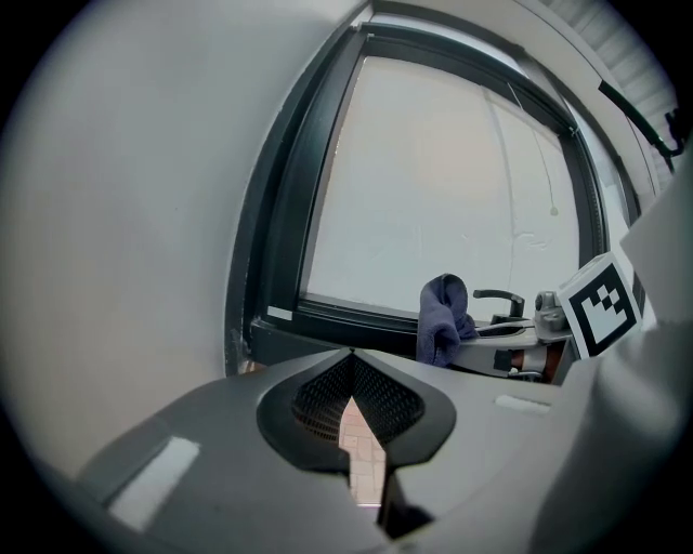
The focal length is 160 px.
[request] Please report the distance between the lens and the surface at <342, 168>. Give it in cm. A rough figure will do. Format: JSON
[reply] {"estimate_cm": 28}
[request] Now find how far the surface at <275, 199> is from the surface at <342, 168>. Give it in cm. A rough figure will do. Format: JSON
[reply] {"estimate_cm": 15}
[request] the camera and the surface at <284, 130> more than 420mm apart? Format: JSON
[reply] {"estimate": false}
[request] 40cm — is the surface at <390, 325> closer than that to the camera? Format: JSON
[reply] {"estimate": true}
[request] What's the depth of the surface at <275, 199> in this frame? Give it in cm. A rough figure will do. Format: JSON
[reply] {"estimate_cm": 20}
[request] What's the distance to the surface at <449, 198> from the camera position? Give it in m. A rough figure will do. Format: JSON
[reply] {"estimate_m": 0.27}
